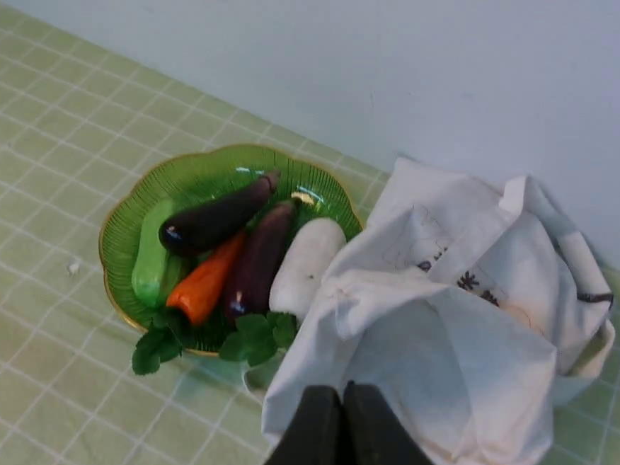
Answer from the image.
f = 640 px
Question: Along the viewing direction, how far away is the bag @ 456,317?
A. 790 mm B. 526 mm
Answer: B

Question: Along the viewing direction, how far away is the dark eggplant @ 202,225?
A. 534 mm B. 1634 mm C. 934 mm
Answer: A

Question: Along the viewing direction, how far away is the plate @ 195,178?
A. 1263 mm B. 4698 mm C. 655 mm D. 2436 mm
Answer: C

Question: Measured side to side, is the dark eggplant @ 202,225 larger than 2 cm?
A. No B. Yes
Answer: B

